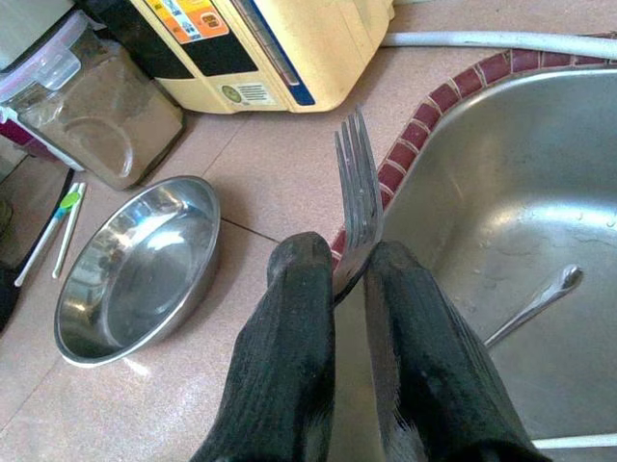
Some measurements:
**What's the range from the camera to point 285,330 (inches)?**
It's about 2.5 in away.

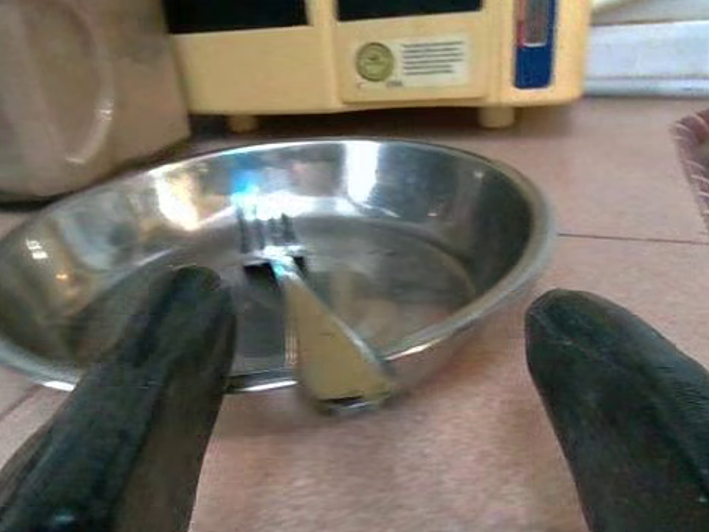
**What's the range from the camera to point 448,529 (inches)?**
It's about 4.6 in away.

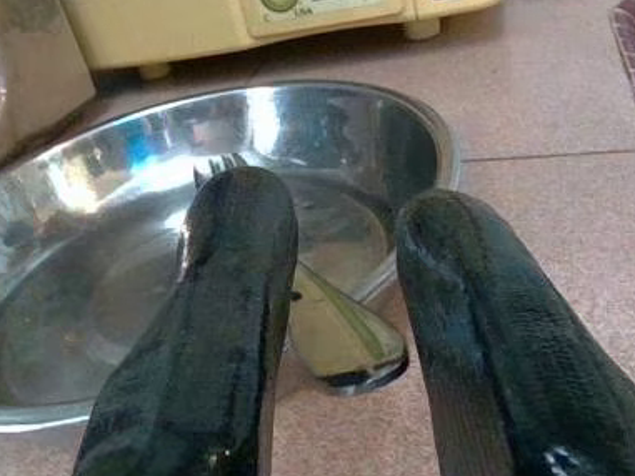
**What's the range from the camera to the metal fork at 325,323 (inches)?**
It's about 5.0 in away.

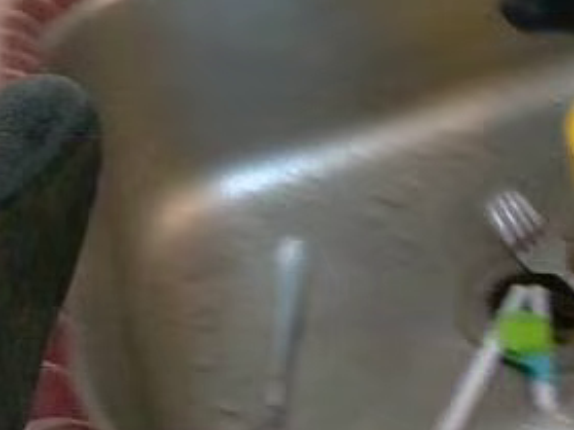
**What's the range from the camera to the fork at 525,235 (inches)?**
It's about 17.2 in away.

